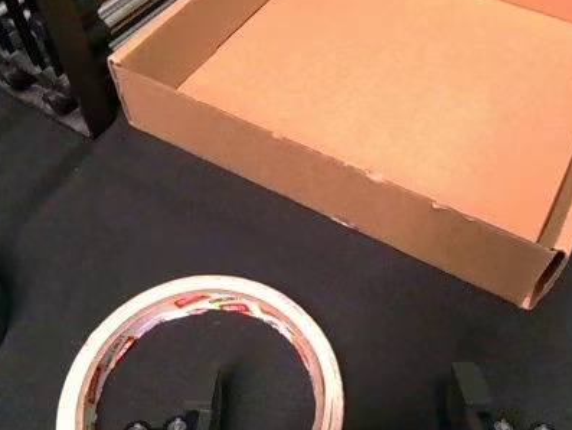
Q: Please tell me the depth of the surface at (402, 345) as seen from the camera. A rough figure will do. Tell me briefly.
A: It's roughly 204 mm from the lens.
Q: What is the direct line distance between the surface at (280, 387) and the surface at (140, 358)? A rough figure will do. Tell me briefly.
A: Estimated: 51 mm.
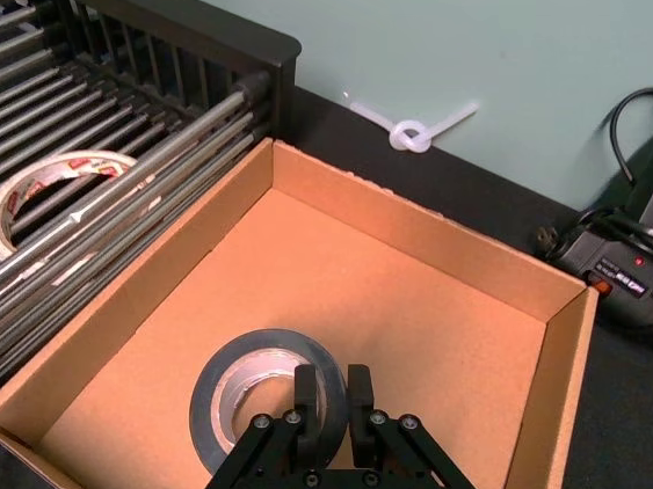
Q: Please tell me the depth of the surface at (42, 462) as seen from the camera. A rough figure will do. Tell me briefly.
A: It's roughly 180 mm from the lens.
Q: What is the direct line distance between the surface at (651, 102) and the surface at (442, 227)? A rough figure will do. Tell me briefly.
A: Estimated: 134 mm.
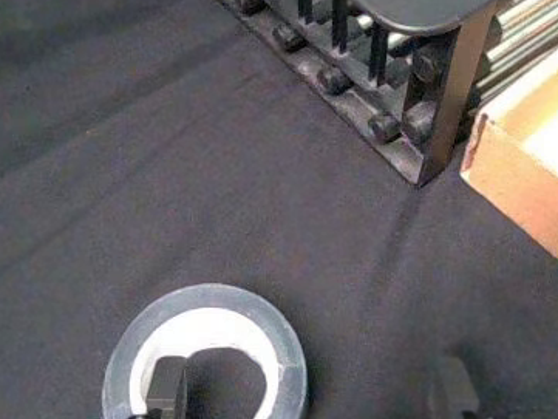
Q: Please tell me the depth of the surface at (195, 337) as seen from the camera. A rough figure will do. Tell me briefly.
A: It's roughly 195 mm from the lens.
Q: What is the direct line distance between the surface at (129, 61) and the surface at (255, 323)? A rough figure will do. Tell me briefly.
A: Estimated: 155 mm.
